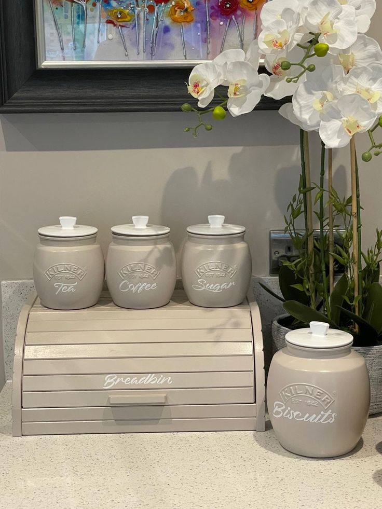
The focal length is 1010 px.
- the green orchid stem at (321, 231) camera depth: 1.63 m
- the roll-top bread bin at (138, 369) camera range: 1.56 m
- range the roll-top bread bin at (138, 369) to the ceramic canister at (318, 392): 0.29 m
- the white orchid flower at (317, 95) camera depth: 1.49 m
